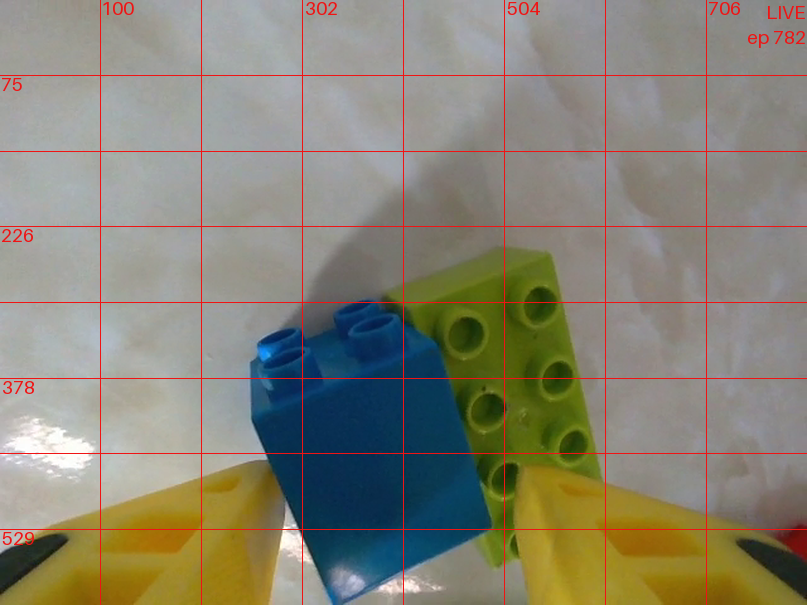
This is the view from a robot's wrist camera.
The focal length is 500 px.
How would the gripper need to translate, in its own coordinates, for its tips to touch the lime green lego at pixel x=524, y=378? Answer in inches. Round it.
1 inch to the right, 1 inch up, 1 inch forward
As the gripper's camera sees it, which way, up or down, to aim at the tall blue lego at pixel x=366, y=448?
Up
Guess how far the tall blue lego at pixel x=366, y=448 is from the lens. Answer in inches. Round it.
Approx. 3 inches
